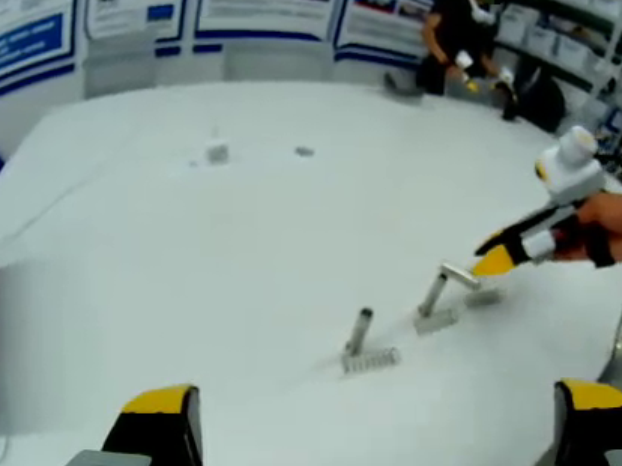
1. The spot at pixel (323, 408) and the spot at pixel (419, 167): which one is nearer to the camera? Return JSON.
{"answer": "spot at pixel (323, 408)"}
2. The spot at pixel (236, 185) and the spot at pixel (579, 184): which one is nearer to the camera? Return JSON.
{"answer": "spot at pixel (579, 184)"}
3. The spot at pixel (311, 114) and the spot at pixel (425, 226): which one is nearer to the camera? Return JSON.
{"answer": "spot at pixel (425, 226)"}
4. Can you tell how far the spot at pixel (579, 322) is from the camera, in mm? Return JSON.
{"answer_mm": 324}
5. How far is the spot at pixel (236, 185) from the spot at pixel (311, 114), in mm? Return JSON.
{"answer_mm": 396}
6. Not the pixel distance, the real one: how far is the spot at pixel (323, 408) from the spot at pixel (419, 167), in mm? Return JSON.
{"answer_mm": 527}
